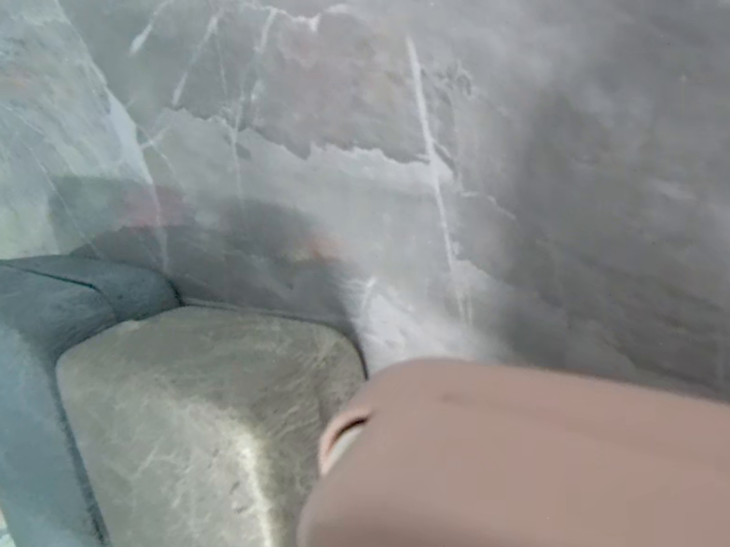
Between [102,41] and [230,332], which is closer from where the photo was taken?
[230,332]

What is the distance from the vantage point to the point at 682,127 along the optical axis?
8.6 cm

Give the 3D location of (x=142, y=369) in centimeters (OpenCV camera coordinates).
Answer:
(-4.2, 1.8, 14.9)

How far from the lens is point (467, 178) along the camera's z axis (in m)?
0.117

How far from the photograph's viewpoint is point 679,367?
97 millimetres

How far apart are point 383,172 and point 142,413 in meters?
0.068

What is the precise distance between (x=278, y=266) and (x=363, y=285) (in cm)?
2.7

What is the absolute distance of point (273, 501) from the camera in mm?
131

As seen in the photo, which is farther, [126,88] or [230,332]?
[126,88]

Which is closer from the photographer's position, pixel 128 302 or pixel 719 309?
pixel 719 309

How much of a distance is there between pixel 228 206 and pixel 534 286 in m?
0.084

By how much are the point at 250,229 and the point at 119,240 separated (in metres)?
0.058

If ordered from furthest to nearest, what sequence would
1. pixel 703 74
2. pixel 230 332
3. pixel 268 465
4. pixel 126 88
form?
pixel 126 88, pixel 230 332, pixel 268 465, pixel 703 74

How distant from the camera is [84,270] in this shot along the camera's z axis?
0.647ft

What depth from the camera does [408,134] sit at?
12.3cm

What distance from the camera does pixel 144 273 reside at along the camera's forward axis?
0.193 meters

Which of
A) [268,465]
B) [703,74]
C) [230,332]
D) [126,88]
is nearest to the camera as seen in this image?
[703,74]

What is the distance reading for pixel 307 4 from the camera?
0.132m

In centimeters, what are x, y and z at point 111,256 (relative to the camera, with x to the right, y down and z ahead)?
(-6.9, -0.5, 21.3)

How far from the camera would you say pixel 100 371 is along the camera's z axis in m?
0.156

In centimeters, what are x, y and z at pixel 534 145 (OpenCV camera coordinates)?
(2.9, -2.1, 10.5)

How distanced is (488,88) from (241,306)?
0.094 m

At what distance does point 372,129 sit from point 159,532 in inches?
3.85
